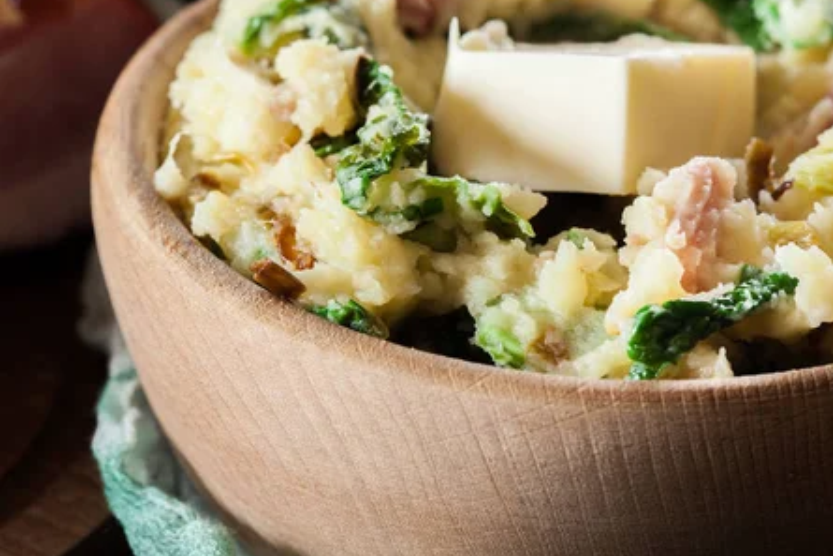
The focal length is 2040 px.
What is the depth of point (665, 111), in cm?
26.1
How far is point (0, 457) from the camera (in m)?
0.281
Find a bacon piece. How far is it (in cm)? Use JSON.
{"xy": [697, 216], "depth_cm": 24.0}
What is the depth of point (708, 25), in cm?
29.6
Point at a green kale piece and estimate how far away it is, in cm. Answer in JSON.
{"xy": [416, 188], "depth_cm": 24.4}
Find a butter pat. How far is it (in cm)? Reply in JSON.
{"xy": [590, 109], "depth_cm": 25.7}
